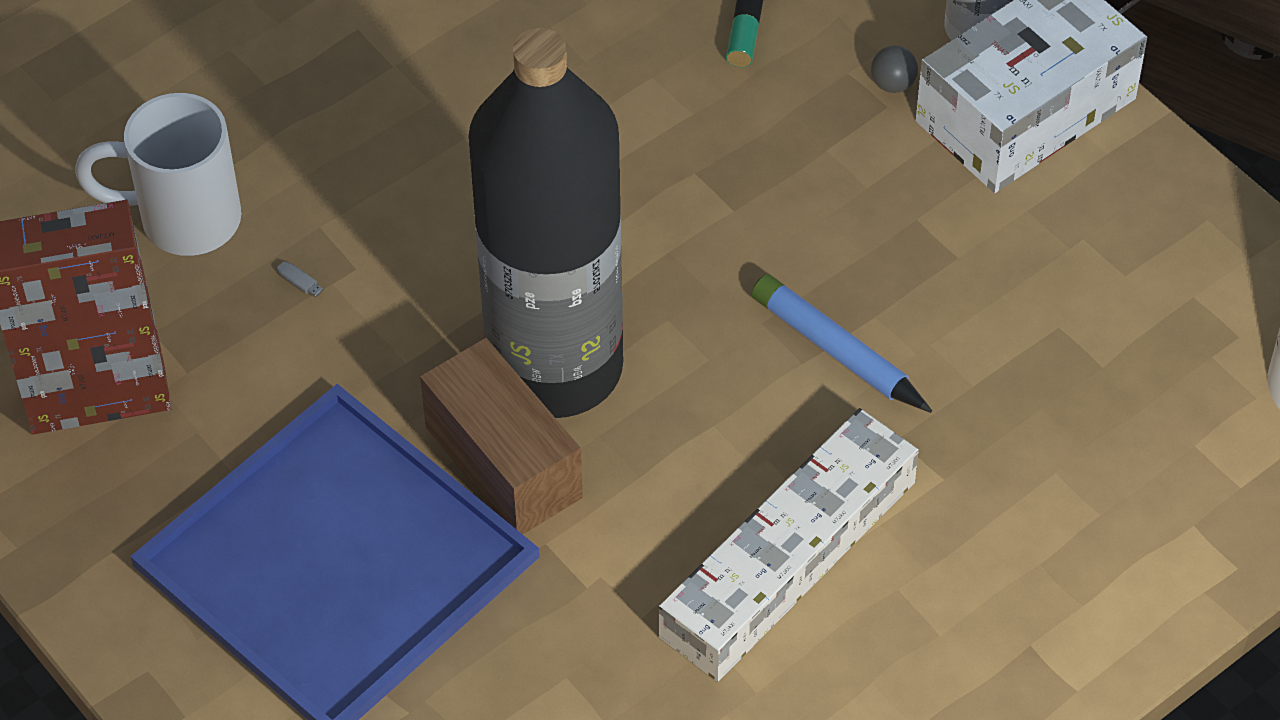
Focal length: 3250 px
I want to know how far the surface at (x=896, y=175) is from the block seen at (x=502, y=436). Answer: around 1.2ft
I want to know how far the marker seen at (x=837, y=341) is from the bottle seen at (x=550, y=227). Answer: around 0.8ft
quick q: the bottle seen at (x=550, y=227) under 13ft from the cam? Write 1 for yes and 0 for no. Answer: 1
The surface at (x=1151, y=72) farther than the ball seen at (x=894, y=69) by? Answer: around 3.9ft
How distant is the ball seen at (x=894, y=69) from the surface at (x=379, y=490)? Answer: around 1.5ft
Using depth, how far is the surface at (x=373, y=427) from the surface at (x=1151, y=72)? Answer: around 5.0ft
How far does the surface at (x=176, y=698) sit from the surface at (x=838, y=603)? Answer: around 1.3ft
